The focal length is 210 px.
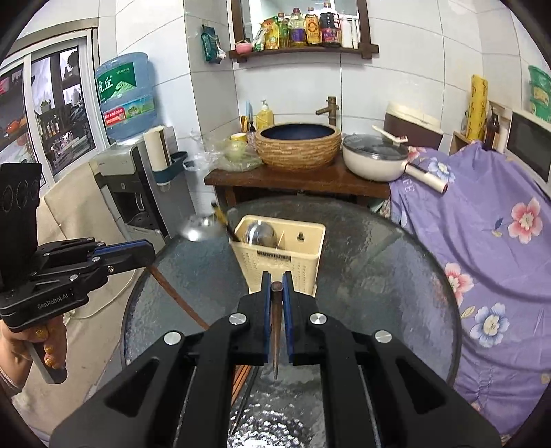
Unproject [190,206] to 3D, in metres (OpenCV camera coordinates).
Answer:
(-0.475, -0.092, 1.121)

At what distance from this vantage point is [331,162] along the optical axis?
91.2 cm

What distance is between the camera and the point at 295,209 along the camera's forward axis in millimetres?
671

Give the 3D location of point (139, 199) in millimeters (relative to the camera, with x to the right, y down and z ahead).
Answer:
(-635, -109, 846)

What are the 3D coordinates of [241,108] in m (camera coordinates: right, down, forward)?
(-0.200, -0.682, 1.130)

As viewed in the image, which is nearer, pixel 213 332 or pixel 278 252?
pixel 213 332

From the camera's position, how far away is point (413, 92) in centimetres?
78.7

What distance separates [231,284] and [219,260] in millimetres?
86

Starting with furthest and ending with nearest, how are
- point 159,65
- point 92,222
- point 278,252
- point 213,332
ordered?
point 92,222 → point 159,65 → point 278,252 → point 213,332

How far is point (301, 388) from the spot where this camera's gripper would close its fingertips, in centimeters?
27.5

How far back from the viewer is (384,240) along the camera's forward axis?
0.518 metres

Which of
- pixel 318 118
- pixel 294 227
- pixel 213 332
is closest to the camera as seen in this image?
pixel 213 332

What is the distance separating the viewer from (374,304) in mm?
378

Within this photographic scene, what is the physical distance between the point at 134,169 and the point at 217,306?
65.8cm

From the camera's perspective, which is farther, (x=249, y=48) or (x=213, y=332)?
(x=249, y=48)

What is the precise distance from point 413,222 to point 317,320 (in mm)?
762

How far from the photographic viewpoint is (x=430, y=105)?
0.792m

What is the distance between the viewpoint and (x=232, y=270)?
19.29 inches

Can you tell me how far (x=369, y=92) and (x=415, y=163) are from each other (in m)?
0.509

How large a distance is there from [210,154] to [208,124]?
0.180 m

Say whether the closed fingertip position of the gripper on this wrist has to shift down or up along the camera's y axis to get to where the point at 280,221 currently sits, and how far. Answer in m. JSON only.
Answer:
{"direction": "up", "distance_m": 0.039}

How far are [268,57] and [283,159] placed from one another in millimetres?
662

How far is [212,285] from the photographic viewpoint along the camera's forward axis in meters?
0.456

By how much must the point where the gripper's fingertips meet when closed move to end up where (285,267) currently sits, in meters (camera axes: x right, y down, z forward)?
(0.016, 0.035, 0.198)

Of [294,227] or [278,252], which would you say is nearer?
[278,252]

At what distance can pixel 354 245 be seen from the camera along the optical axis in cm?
51.9

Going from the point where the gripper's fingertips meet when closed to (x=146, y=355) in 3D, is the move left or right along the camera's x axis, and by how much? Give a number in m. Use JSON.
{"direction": "left", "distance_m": 0.046}
